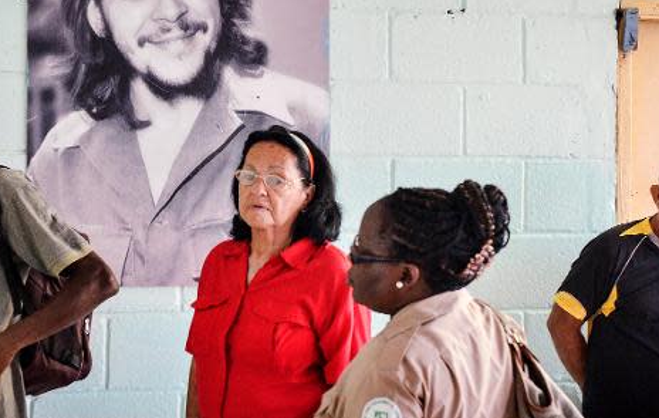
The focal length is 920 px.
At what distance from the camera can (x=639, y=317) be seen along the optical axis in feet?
7.81

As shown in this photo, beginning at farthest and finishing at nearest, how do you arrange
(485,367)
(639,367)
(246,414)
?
1. (639,367)
2. (246,414)
3. (485,367)

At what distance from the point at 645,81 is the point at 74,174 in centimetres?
178

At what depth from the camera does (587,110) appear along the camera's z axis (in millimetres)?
2852

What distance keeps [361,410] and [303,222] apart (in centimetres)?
74

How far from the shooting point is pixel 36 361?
2.00 m

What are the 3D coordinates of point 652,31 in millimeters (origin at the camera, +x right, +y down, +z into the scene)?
(1021, -559, 2935)

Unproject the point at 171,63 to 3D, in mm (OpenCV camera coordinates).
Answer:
(-453, -416, 2620)

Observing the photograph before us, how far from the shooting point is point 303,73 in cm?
268

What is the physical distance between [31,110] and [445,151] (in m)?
1.20

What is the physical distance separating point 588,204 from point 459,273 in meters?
1.53

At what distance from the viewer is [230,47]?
104 inches

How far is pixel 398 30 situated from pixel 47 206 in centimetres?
124

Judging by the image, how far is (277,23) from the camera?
2667 mm

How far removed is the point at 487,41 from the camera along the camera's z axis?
2798mm

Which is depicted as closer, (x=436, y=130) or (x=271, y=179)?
(x=271, y=179)

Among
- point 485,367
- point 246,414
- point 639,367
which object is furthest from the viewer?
point 639,367

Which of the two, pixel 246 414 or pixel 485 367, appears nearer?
pixel 485 367

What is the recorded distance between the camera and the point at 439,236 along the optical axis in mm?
1431

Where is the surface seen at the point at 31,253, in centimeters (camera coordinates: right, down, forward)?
(-63, 10, 193)

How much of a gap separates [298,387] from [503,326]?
21.6 inches

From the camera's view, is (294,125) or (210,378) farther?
(294,125)

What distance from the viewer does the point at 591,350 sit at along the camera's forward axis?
8.06 ft
